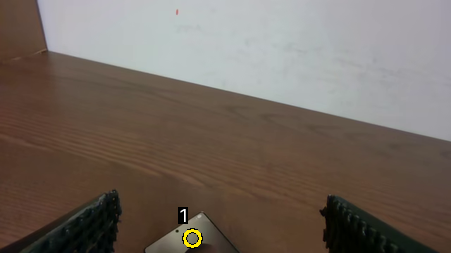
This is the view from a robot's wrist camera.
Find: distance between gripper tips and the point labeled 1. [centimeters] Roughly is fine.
17 cm
